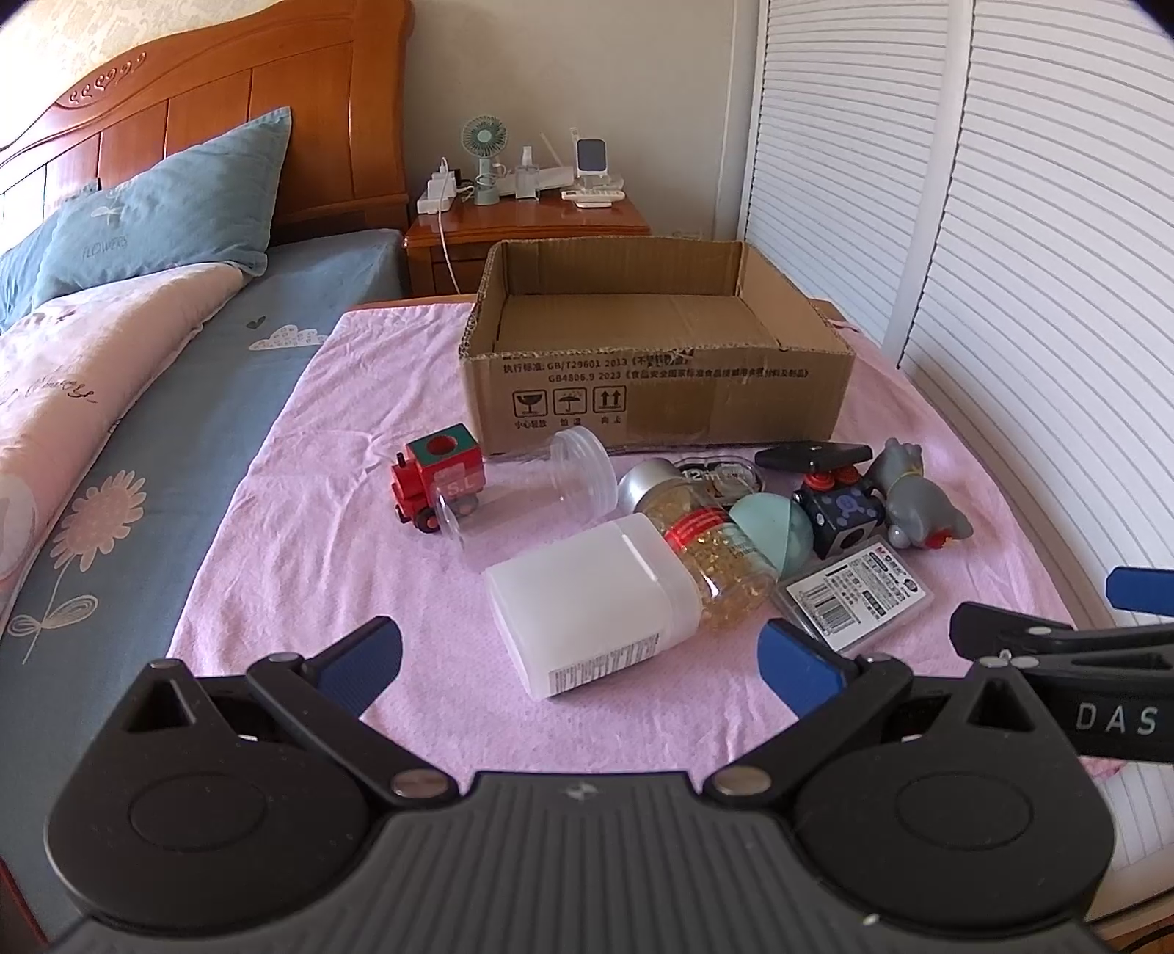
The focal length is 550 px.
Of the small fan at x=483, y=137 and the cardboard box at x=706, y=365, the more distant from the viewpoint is the small fan.
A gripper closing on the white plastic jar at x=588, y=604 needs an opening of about 8.3 cm.
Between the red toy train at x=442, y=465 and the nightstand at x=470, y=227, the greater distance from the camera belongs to the nightstand.
